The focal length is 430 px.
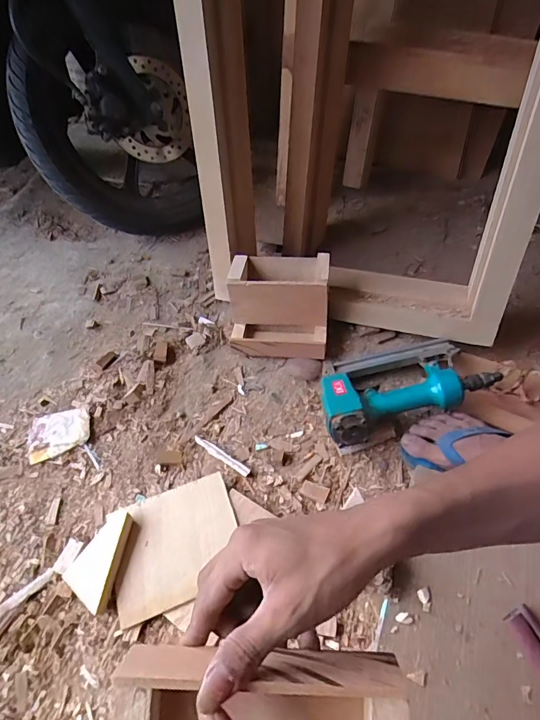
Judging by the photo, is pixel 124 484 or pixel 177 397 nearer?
pixel 124 484

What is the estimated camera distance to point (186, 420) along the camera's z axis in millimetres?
724

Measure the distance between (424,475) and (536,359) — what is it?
338 mm

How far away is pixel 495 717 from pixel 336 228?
882 millimetres

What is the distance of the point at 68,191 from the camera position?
904mm

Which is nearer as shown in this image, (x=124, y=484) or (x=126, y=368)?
(x=124, y=484)

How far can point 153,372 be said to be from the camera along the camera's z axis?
2.555ft

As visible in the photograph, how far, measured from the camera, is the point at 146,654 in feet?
0.886

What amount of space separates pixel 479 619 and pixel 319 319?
0.479m

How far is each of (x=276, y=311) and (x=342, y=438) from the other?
269 millimetres

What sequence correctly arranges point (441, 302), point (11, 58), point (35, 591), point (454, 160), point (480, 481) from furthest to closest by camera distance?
point (454, 160)
point (11, 58)
point (441, 302)
point (35, 591)
point (480, 481)

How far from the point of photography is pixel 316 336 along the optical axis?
30.80 inches

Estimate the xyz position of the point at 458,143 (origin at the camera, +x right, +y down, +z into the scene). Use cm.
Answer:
(41.7, -47.9, 94.2)

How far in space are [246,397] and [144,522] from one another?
24.6cm

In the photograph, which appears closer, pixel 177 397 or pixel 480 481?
pixel 480 481

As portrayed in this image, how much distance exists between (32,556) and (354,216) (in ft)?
3.092

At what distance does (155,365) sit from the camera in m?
0.795

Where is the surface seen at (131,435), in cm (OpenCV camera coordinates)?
(-22.3, 12.2, 70.8)

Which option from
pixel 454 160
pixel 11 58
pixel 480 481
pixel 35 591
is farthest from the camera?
pixel 454 160

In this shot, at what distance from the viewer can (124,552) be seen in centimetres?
57.5

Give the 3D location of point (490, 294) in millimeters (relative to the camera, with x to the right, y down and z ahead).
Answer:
(339, -101, 658)

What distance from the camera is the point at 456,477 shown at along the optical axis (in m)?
0.287

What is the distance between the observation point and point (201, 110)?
0.678m
